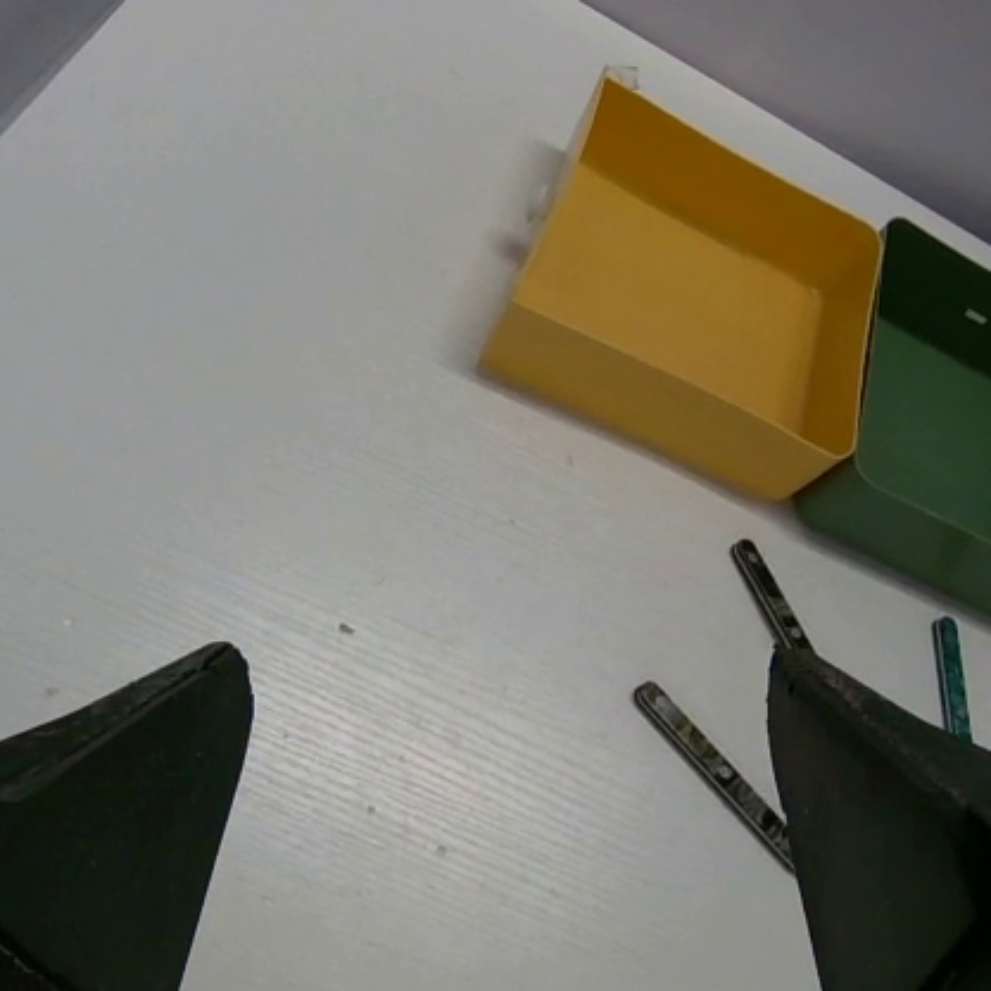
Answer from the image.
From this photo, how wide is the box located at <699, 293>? Close to 206 mm.
